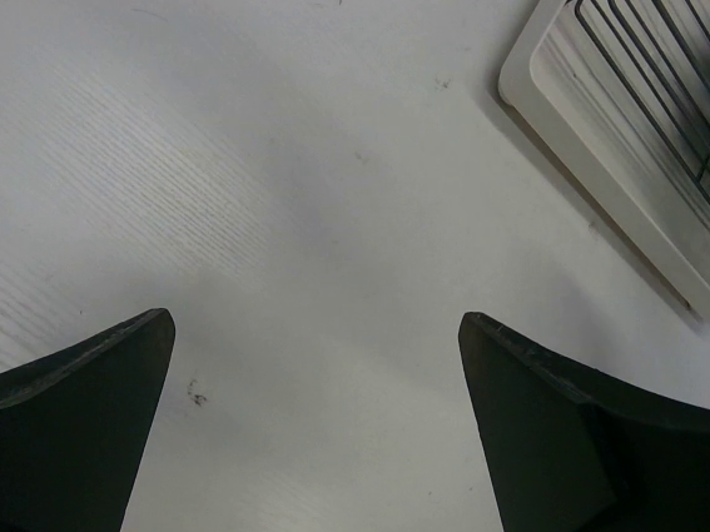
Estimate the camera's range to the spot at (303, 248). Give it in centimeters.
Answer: 31.1 cm
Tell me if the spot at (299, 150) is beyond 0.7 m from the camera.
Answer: no
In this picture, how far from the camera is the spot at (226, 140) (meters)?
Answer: 0.287 m
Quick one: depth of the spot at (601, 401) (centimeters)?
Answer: 8.2 cm
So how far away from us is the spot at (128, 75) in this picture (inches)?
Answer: 10.3 in
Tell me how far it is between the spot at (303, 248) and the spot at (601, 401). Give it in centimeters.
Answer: 24.2 cm
